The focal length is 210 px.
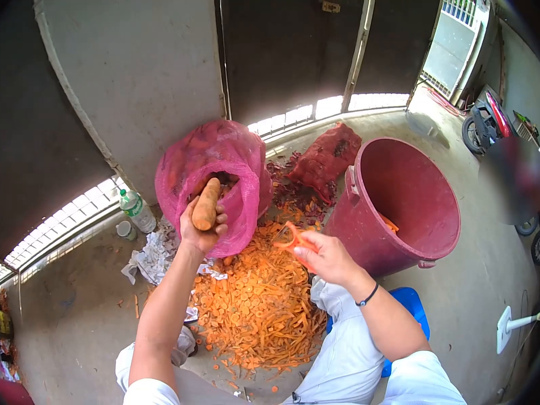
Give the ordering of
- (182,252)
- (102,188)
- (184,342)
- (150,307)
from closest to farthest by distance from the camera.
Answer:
(150,307)
(182,252)
(184,342)
(102,188)

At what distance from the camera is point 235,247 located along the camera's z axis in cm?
73.0

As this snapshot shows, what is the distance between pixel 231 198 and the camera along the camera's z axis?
73.1 centimetres

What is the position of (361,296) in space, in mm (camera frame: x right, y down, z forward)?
(167, 168, 319)

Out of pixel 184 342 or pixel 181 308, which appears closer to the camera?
pixel 181 308

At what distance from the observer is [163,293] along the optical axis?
331 millimetres

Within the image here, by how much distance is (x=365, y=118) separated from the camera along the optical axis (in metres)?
1.610

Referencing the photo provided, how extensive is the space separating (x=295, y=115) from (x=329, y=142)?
28.0 cm

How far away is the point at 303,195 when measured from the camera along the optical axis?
1.104 metres

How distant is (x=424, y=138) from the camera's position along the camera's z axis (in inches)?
60.48

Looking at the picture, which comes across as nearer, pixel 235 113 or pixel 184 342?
pixel 184 342

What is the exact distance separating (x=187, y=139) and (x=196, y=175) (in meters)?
0.193

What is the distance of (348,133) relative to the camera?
1.243 metres

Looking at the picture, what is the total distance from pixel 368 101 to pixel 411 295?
163.3 centimetres

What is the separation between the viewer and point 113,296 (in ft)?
2.397

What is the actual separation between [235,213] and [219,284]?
315 millimetres

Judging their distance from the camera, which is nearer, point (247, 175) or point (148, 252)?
point (247, 175)

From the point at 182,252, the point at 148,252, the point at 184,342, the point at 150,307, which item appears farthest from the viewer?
the point at 148,252

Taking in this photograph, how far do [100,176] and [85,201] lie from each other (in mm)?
208

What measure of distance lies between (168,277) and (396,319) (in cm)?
44.4

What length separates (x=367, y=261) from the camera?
588mm

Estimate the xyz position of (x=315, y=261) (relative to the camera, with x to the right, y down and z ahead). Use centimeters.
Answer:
(8.3, 10.5, 35.5)

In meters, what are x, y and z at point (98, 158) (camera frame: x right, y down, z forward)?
(-0.769, -0.207, 0.683)
